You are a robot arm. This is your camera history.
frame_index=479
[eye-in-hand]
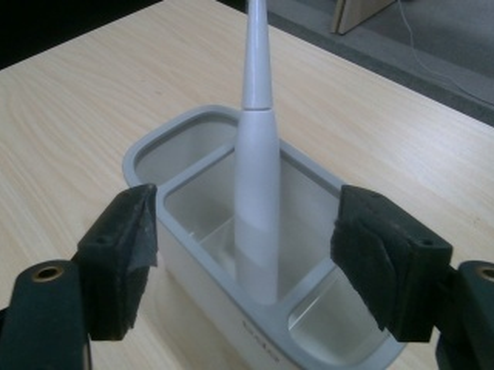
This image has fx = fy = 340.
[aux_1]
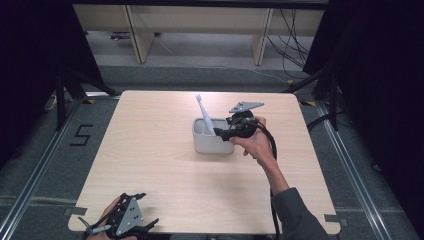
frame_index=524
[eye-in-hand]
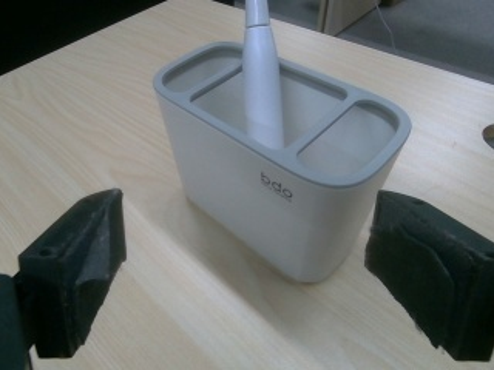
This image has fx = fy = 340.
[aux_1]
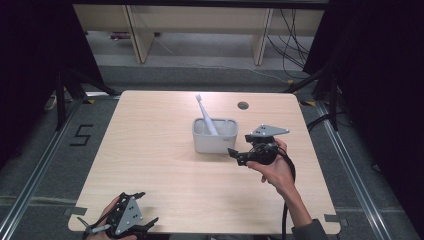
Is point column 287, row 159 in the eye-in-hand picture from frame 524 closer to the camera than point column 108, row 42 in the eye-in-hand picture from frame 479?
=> Yes.
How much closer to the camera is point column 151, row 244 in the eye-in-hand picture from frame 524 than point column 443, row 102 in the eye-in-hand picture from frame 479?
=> 97.2 cm.
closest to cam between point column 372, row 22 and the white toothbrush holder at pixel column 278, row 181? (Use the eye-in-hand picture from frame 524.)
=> The white toothbrush holder at pixel column 278, row 181.
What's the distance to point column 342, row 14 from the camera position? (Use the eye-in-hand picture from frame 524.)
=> Around 150.9 cm.
